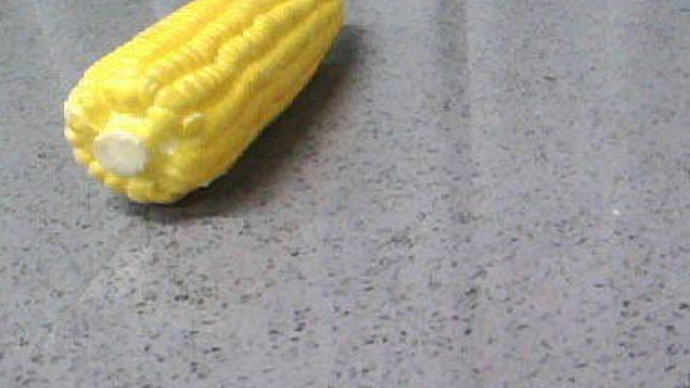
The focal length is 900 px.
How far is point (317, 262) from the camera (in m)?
0.260
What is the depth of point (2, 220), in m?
0.288
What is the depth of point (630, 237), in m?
0.266
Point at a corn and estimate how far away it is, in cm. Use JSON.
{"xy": [163, 114], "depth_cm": 26.2}
